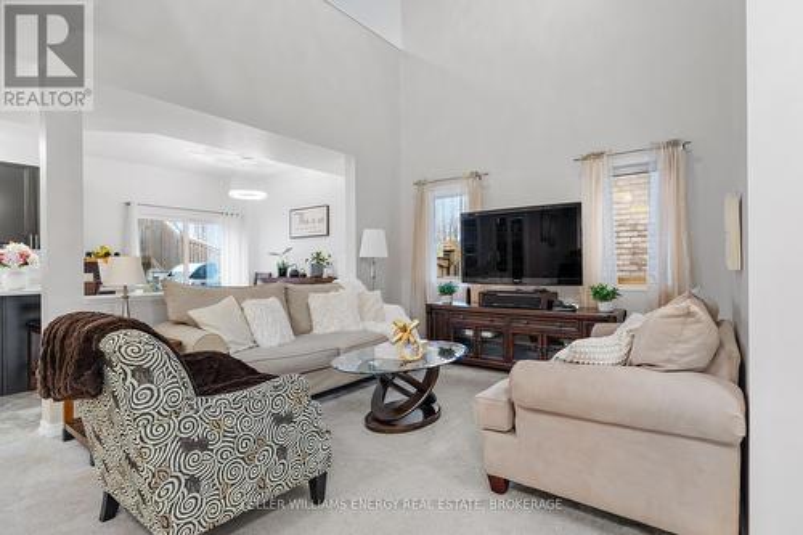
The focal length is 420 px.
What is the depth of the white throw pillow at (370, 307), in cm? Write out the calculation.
Opposite edges: (371, 290), (371, 321)
Physical size ≈ 31.9 cm
Apparent size = 321 - 290 = 31 px
Depth = focal length · physical size / apparent size = 420 · 31.9 / 31 = 432.2 cm
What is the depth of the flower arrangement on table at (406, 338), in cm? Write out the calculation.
Opposite edges: (406, 320), (406, 361)
Physical size ≈ 29.5 cm
Apparent size = 361 - 320 = 41 px
Depth = focal length · physical size / apparent size = 420 · 29.5 / 41 = 302.2 cm
